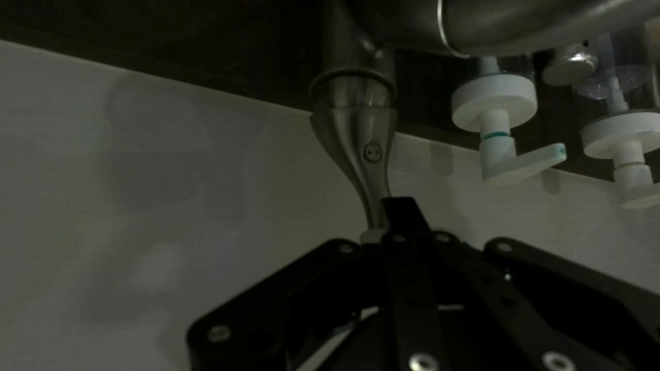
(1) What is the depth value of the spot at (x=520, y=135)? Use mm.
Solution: 373 millimetres
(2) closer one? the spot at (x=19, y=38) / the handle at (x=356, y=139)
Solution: the handle at (x=356, y=139)
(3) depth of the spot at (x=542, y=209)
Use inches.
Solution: 15.8 inches
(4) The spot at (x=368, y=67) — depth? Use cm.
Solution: 20.0 centimetres
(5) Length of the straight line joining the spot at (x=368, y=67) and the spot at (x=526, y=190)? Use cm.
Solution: 27.7 centimetres
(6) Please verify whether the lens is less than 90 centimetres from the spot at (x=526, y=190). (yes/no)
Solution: yes
